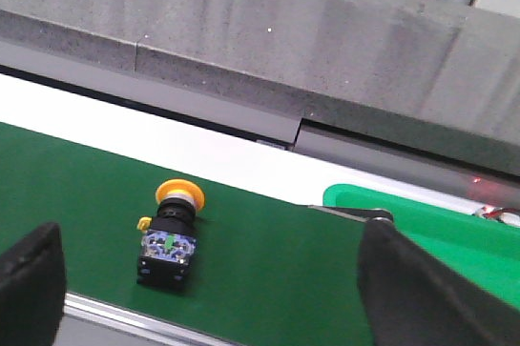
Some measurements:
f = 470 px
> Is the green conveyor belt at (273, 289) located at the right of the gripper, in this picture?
Yes
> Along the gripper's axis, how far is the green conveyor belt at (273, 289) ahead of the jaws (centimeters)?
18 centimeters
